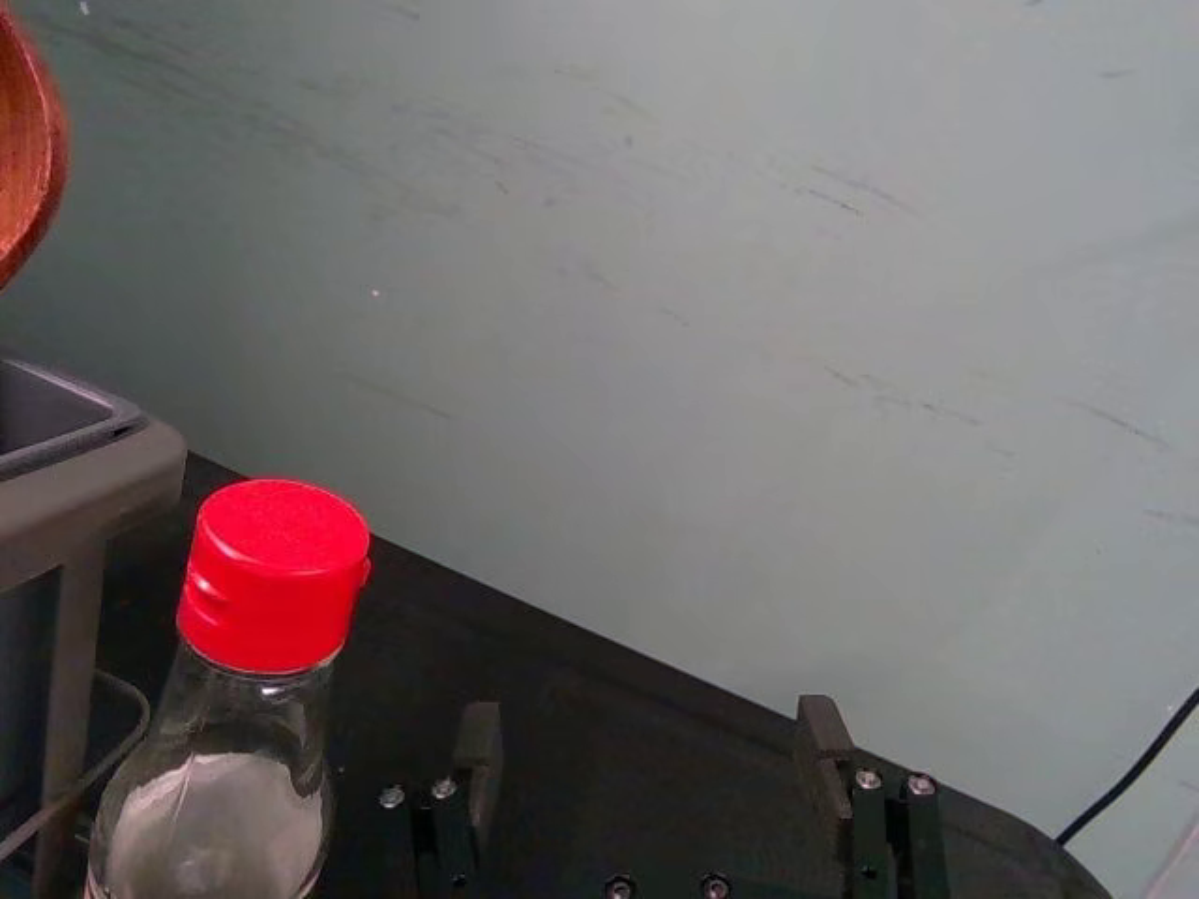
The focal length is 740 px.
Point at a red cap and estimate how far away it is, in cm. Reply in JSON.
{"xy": [276, 566], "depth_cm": 11.9}
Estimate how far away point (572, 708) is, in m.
0.36
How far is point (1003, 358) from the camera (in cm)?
60.7
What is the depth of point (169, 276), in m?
0.72
